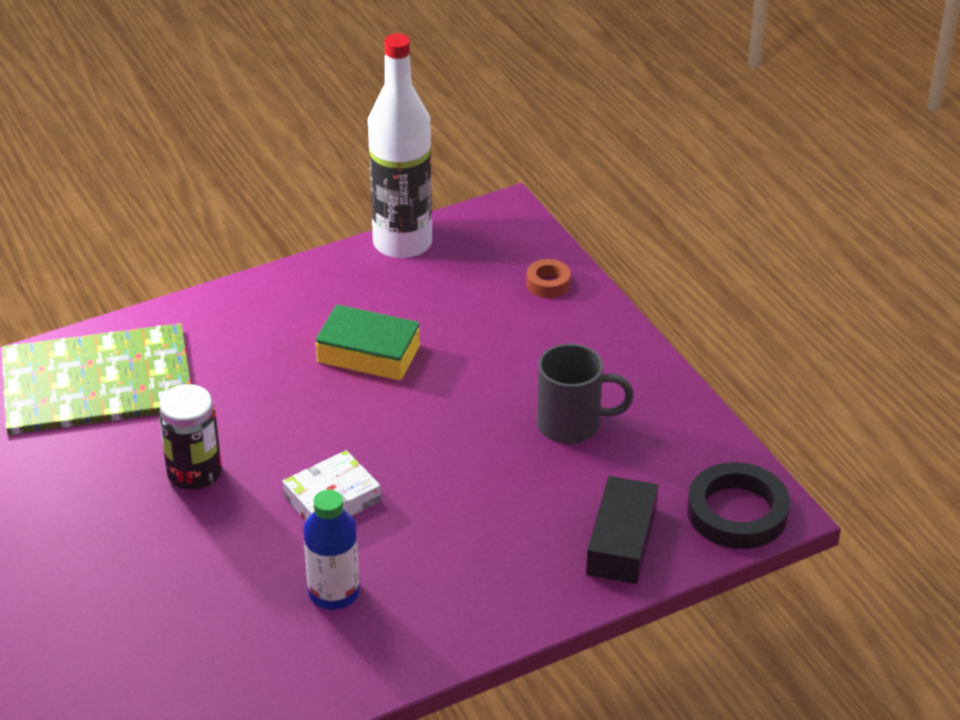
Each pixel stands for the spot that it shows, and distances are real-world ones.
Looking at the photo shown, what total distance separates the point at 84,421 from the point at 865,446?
1.47 m

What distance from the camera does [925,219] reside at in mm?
3784

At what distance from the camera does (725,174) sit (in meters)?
3.89

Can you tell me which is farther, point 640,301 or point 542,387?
point 640,301

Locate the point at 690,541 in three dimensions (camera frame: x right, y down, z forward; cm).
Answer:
(23.0, 19.8, 220.6)

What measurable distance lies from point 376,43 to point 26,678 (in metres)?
2.40

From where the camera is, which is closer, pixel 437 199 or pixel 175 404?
pixel 175 404

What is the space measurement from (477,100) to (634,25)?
43.9 cm

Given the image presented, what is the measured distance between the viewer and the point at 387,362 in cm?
238.8

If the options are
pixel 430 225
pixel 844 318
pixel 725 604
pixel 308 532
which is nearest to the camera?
pixel 308 532

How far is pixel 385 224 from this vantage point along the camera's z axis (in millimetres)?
2551

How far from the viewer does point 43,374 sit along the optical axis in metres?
2.39

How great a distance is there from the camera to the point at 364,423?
92.38 inches

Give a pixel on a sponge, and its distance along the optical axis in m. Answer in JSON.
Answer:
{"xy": [368, 342], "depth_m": 2.397}

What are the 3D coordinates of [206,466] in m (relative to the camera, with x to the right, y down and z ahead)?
(-0.304, 0.118, 2.240)

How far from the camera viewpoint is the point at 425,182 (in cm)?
252.2

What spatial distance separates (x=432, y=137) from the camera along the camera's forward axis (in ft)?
13.06

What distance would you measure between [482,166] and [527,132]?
146 mm
